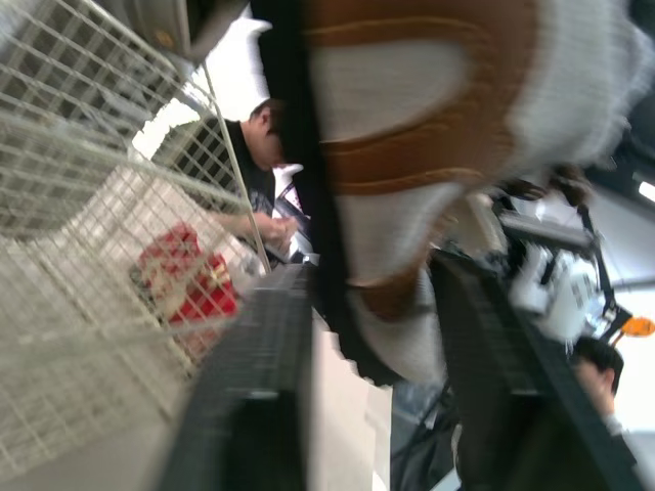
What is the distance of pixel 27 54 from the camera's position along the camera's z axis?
0.730 feet

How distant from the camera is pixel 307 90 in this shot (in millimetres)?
77

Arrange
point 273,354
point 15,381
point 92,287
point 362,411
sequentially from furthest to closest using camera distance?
point 362,411 > point 92,287 > point 15,381 > point 273,354

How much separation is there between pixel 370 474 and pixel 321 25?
0.430 meters

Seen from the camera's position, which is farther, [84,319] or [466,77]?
[84,319]

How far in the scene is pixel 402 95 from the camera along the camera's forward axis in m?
0.072

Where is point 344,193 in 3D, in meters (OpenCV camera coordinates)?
(0.003, -0.010, 0.085)

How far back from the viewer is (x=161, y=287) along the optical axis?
36.8cm

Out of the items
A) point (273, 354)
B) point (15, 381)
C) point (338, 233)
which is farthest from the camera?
point (15, 381)

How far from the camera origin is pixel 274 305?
2.79 inches

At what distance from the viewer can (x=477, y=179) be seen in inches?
3.12

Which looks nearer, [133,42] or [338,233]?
[338,233]

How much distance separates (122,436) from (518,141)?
0.277m

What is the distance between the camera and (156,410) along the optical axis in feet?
0.933

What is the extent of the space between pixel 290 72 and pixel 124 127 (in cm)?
25.7

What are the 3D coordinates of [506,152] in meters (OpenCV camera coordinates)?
(0.034, -0.017, 0.077)

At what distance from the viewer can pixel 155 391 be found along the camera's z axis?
29.9cm

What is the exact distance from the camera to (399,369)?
0.108 m

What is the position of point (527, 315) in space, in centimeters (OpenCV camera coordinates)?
(3.4, 1.2, 6.9)

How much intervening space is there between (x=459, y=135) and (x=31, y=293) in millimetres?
329

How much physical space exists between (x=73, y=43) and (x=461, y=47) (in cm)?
24.7
